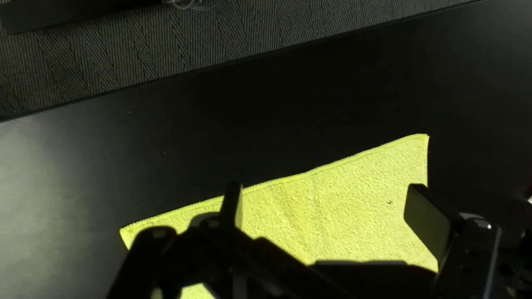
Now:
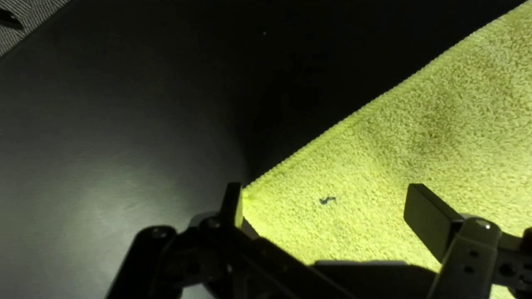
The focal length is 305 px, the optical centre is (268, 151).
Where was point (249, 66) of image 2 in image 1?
[149, 162]
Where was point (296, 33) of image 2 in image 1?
[178, 154]
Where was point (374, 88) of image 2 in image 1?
[211, 188]
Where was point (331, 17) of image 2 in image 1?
[198, 152]
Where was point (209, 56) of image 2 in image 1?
[128, 152]
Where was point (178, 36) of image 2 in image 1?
[114, 138]
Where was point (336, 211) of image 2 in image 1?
hidden
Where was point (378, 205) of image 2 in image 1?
hidden
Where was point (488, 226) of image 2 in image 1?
on the gripper
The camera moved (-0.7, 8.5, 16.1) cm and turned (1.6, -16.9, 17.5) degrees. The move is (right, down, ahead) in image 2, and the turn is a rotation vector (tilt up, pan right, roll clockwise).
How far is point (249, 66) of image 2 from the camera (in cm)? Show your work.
In image 1: (149, 162)
Lens distortion: small
Corrected for the turn = (149, 162) rotated by (-1.6, 16.9, -17.5) degrees = (252, 189)
Disparity in y = 189 - 66 = 123 px
Pixels from centre = 189 - 151 = 38 px
Depth = (focal length × move down - pixels from centre × move ahead) / disparity = (305 × 8.5 - 38 × 16.1) / 123 = (2592.5 - 611.8) / 123 = 1980.7 / 123 = 16.1 cm
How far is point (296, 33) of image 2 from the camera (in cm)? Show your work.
In image 1: (178, 154)
Lens distortion: small
Corrected for the turn = (178, 154) rotated by (-1.6, 16.9, -17.5) degrees = (275, 175)
Disparity in y = 175 - 33 = 142 px
Pixels from centre = 175 - 151 = 24 px
Depth = (focal length × move down - pixels from centre × move ahead) / disparity = (305 × 8.5 - 24 × 16.1) / 142 = (2592.5 - 386.4) / 142 = 2206.1 / 142 = 15.5 cm
